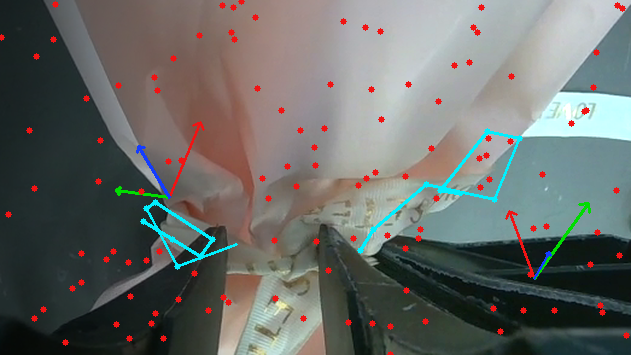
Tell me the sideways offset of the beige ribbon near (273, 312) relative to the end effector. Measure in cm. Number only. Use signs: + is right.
0.1
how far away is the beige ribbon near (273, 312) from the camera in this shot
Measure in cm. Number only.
14.7
